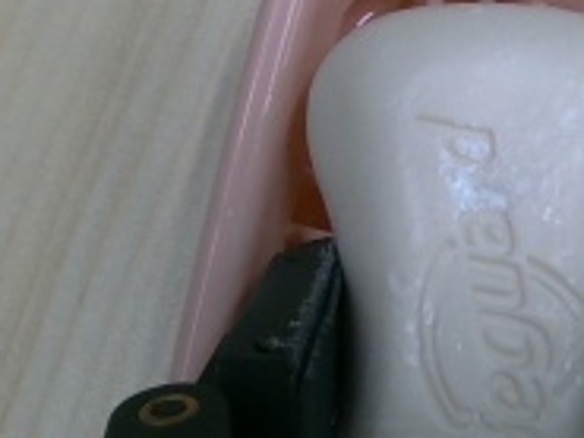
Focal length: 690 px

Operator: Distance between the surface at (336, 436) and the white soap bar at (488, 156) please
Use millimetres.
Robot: 37
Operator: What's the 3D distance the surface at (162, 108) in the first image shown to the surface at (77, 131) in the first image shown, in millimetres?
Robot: 18
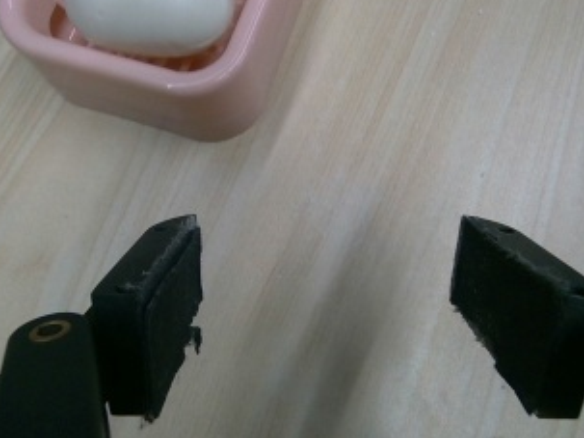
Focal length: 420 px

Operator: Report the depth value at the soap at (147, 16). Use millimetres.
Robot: 119
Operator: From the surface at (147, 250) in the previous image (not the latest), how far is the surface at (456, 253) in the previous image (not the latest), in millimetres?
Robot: 84
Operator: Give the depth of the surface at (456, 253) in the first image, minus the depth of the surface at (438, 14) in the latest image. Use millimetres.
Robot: -91
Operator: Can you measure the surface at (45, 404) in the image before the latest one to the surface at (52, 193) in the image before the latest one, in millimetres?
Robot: 42
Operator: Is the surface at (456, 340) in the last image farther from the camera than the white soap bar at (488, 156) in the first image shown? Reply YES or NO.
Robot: YES.
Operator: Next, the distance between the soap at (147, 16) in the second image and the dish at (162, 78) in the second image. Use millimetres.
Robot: 17
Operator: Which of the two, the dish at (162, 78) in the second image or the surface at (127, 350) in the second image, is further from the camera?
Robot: dish at (162, 78) in the second image
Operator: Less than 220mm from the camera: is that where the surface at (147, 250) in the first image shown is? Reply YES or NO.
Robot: YES.
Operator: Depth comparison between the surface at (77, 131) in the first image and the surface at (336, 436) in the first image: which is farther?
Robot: surface at (77, 131) in the first image
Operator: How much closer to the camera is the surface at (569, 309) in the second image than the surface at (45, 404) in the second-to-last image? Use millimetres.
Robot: 76
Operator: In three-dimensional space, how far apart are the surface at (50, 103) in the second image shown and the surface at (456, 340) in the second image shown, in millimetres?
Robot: 170
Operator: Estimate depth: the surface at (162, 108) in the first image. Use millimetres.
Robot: 147
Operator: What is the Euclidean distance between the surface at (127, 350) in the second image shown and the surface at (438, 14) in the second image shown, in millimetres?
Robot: 162
